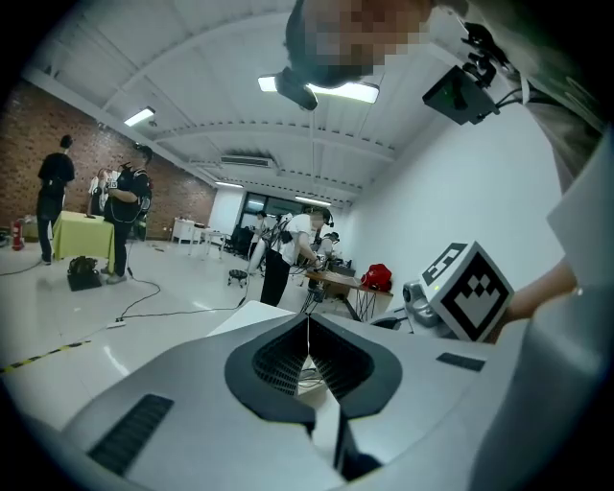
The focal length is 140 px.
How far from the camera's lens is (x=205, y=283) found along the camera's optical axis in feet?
7.019

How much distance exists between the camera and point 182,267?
2.370 meters

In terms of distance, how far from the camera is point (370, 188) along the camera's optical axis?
10.396 feet

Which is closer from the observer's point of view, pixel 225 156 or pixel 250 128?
pixel 250 128

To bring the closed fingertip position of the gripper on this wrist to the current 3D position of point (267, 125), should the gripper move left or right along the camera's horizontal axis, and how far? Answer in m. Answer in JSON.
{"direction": "left", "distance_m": 0.703}

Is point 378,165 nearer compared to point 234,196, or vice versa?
point 378,165

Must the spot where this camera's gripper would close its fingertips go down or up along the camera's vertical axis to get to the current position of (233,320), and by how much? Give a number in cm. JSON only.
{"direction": "down", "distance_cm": 18.1}

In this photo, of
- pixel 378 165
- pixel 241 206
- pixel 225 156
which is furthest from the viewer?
pixel 241 206

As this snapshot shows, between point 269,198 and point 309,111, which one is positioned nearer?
point 309,111

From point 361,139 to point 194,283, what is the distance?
3.589m

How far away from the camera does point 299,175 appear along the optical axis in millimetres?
3843

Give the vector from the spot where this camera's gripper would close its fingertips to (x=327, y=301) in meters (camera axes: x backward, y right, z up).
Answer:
(-2.725, 0.402, -1.093)

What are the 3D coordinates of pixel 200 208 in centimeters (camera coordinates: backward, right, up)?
(-436.7, -371.8, 128.7)

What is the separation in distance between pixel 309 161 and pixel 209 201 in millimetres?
3913

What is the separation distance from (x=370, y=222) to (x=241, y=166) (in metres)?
3.391

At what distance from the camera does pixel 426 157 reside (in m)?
1.239

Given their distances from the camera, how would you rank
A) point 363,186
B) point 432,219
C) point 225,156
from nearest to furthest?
point 432,219 < point 225,156 < point 363,186

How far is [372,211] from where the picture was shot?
2755 mm

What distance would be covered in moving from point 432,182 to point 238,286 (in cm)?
317.8

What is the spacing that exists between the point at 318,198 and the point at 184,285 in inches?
159.28

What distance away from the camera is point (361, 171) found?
9.708ft

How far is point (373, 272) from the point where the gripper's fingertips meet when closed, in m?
1.718

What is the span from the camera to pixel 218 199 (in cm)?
435.9

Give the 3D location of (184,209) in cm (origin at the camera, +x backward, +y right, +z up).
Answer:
(-379.2, -392.2, 114.6)

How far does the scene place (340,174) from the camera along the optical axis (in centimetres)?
337.1

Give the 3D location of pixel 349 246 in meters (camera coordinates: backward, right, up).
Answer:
(-3.916, 1.162, -0.046)

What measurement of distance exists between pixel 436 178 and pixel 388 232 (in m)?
1.003
